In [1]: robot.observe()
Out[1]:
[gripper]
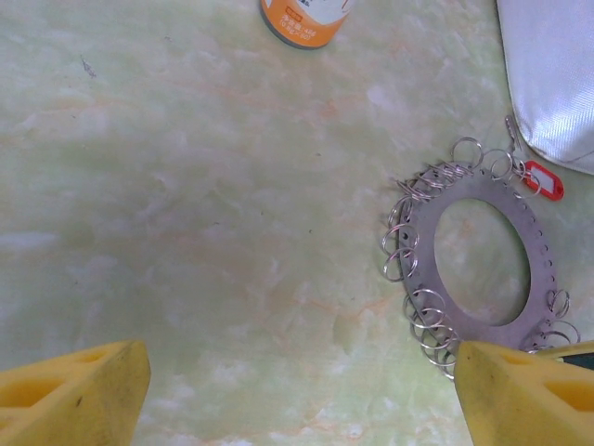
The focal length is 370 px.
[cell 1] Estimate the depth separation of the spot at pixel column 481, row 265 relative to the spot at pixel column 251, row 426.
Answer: I'd say 0.082 metres.
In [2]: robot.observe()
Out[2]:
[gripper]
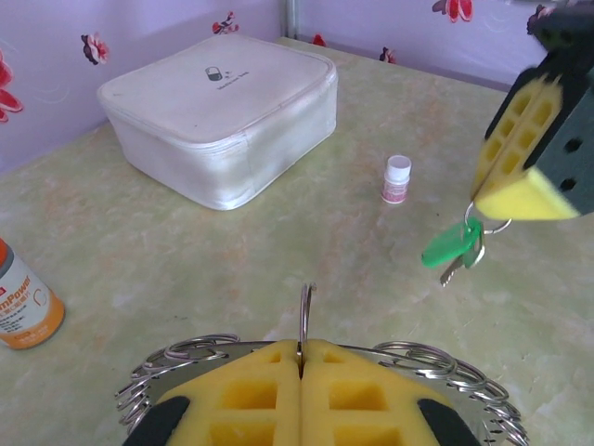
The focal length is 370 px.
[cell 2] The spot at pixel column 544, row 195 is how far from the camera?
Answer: Somewhere near 0.155 metres.
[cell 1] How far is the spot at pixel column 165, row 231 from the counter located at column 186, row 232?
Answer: roughly 0.009 metres
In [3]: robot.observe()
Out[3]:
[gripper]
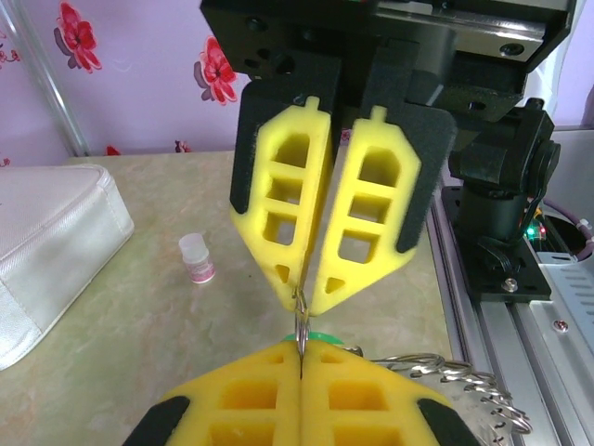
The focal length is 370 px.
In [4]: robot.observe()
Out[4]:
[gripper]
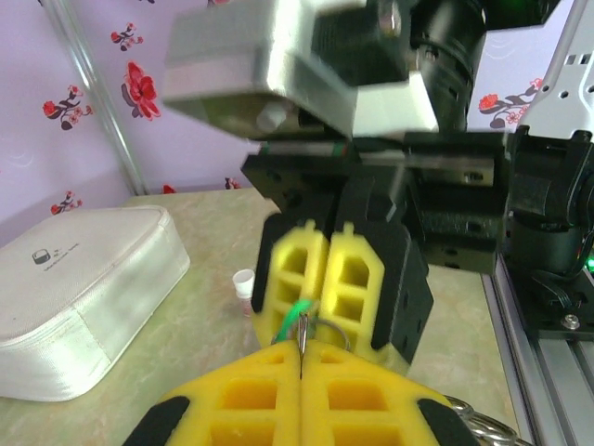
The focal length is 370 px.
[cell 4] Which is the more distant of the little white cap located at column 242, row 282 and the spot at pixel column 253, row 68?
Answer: The little white cap located at column 242, row 282, by depth.
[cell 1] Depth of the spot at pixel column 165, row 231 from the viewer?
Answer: 0.170 metres, roughly.
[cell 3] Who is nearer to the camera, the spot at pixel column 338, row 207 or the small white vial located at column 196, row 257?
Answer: The spot at pixel column 338, row 207.
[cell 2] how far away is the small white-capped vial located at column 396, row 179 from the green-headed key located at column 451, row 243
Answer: Straight line: 0.209 metres.
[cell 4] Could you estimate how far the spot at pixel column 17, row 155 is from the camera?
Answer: Roughly 0.635 metres from the viewpoint.
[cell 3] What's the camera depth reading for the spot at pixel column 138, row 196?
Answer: Somewhere near 0.593 metres.
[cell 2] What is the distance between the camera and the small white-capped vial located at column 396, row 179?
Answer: Maybe 0.401 metres.
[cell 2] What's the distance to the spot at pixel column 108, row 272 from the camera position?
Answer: 0.369 metres or so.
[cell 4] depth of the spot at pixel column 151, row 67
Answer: About 0.735 metres.
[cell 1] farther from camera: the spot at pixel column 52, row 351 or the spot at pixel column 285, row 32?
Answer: The spot at pixel column 285, row 32 is more distant.
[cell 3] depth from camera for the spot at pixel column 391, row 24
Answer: It's roughly 0.094 metres from the lens.
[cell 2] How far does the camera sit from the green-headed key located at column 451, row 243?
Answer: Roughly 0.201 metres from the viewpoint.
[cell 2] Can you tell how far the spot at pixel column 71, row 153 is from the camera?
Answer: Roughly 0.520 metres.
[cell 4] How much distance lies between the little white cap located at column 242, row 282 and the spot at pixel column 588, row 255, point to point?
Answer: Best guess: 0.346 metres.
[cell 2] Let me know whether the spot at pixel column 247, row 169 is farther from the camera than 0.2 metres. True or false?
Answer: true
